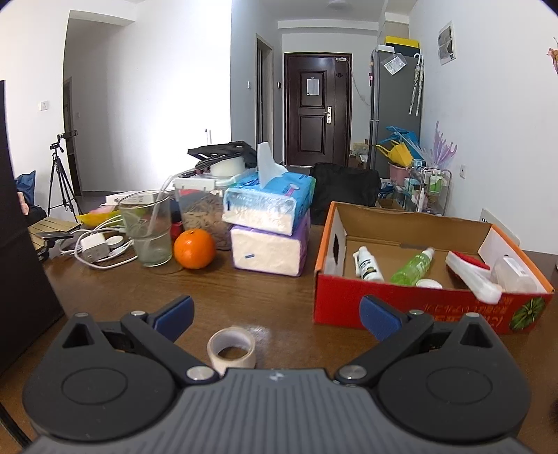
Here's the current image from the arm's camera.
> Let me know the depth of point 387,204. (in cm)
Roughly 216.5 centimetres from the viewpoint.
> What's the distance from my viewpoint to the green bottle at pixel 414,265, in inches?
That's 12.9 inches.
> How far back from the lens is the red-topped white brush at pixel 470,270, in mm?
Roughly 232 millimetres from the viewpoint.
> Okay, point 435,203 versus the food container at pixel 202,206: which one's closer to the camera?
I'd say the food container at pixel 202,206.
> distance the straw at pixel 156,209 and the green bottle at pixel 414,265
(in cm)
It's about 37.8 centimetres.
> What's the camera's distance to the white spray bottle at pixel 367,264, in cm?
Somewhere near 33.9 centimetres.
